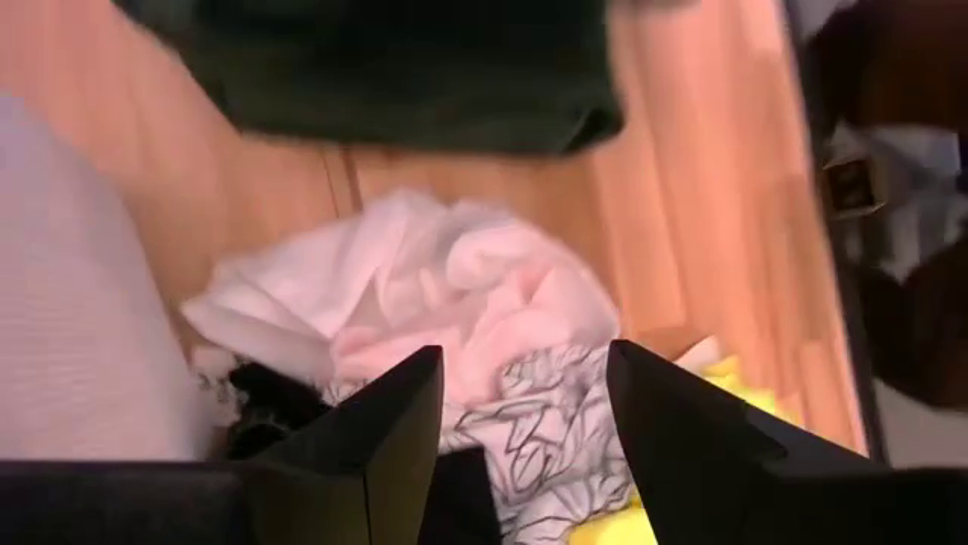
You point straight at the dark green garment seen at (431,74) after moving 4.7 cm to the left and 7.0 cm up.
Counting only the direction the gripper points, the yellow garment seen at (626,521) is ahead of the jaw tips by 12.0 cm.
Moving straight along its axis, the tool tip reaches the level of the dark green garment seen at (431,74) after 24.0 cm.
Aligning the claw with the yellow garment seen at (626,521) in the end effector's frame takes 7.0 cm to the right and 17.3 cm down.
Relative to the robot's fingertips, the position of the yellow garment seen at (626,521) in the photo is lower.
